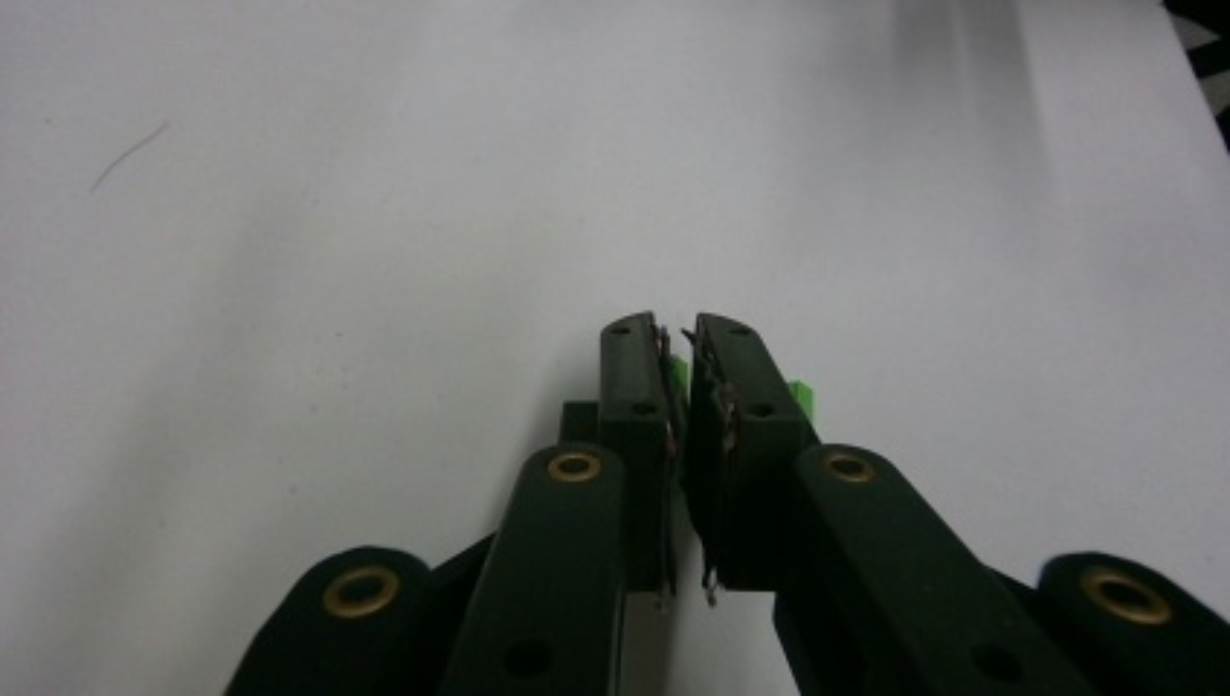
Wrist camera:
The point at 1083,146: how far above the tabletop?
about 0.0cm

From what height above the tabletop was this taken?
about 10.3cm

